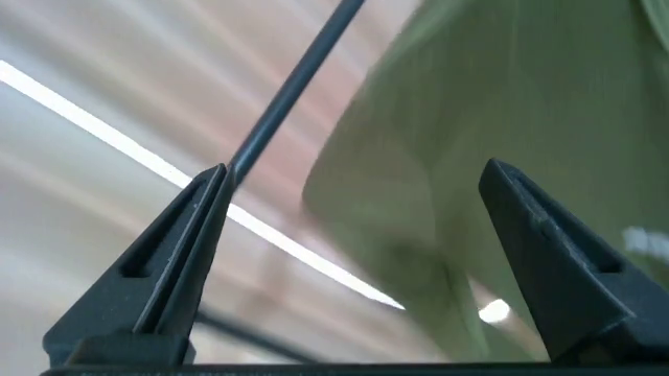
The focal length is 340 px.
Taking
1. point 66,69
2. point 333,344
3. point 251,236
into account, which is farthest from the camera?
point 333,344

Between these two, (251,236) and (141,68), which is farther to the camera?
(251,236)

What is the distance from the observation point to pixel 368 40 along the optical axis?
73.3 centimetres

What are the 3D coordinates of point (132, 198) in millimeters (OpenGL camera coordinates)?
(-323, -22, -555)

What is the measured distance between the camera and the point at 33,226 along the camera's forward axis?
0.50 metres

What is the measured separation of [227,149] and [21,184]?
304 mm

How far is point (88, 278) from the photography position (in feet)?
1.73

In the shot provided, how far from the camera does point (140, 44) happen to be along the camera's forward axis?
1.697ft

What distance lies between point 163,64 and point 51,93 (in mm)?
155

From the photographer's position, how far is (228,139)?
63.0 centimetres

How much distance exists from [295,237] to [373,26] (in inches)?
18.93

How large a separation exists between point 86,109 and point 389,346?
86.9 centimetres

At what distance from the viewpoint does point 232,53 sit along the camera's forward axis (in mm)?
587

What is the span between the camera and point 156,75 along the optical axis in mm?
546

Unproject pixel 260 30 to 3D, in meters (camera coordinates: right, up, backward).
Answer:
(-0.121, 0.277, -0.603)

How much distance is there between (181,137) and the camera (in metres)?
0.57

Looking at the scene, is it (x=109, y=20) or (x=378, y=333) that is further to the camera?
(x=378, y=333)

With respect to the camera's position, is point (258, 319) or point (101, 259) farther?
point (258, 319)

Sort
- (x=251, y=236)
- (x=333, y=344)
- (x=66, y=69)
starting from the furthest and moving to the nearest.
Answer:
(x=333, y=344) > (x=251, y=236) > (x=66, y=69)

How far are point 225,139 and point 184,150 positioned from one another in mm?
80

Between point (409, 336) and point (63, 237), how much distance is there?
817 millimetres

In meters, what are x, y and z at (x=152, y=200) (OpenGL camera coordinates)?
(-0.294, -0.023, -0.561)

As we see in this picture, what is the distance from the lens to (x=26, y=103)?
45.4cm
